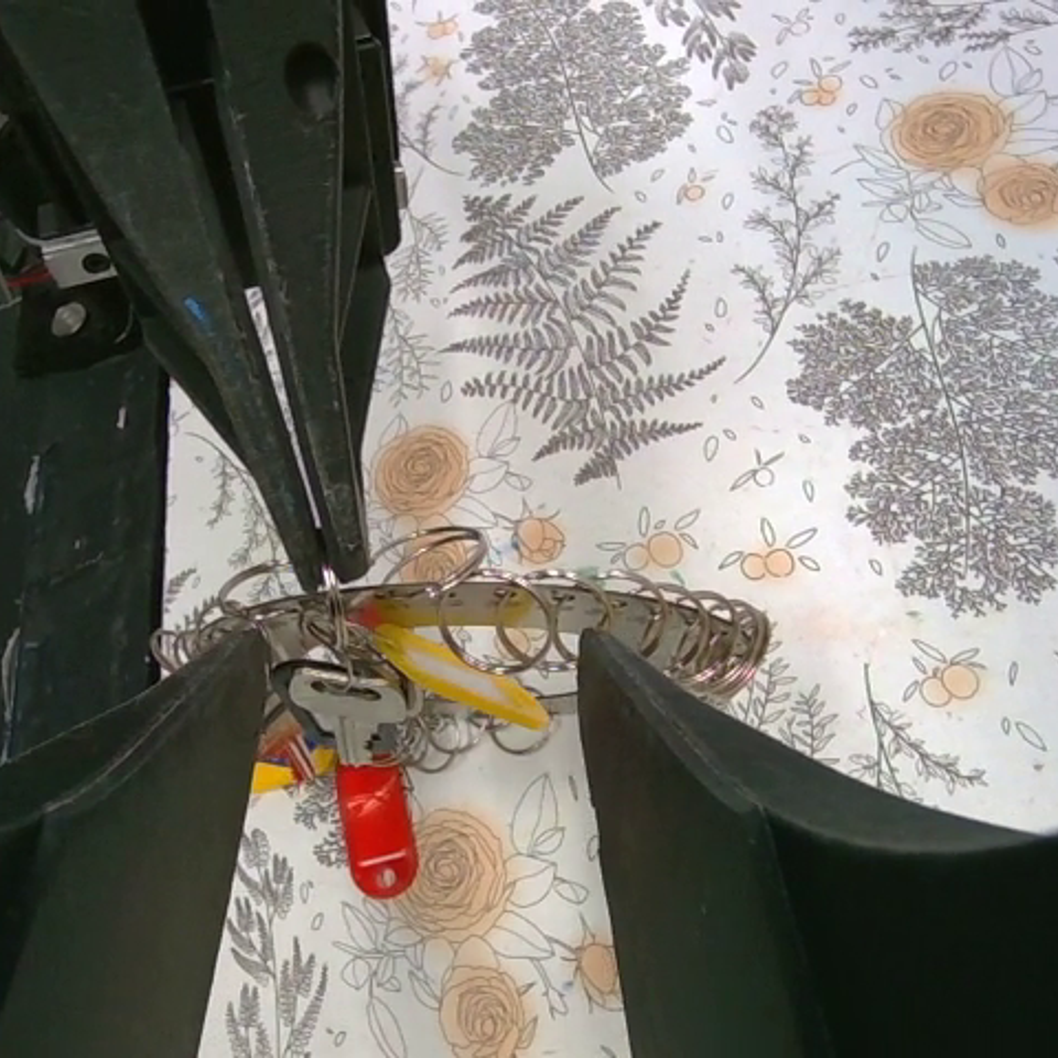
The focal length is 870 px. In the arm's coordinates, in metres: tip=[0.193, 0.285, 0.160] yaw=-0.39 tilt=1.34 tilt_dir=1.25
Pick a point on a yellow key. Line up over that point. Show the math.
Yellow key: pixel (428, 662)
Spot straight below the gripper: (460, 692)
Offset right in the image: about -0.005 m
Offset up in the image: about 0.004 m
Image right, in the arm's axes = (cos(yaw), sin(yaw)) = (cos(-0.39), sin(-0.39)) = (0.925, -0.380)
Image up, in the arm's axes = (-sin(yaw), cos(yaw)) = (0.380, 0.925)
Move = offset right * image right + offset up * image up = -0.005 * (0.925, -0.380) + 0.004 * (0.380, 0.925) = (-0.003, 0.006) m
Goal = tip + move = (0.193, 0.285) + (-0.003, 0.006) = (0.190, 0.291) m
Distance to move = sqrt((-0.003)^2 + 0.006^2) = 0.007 m
Lined up to begin with (within 0.02 m)? 0.007 < 0.02, so yes
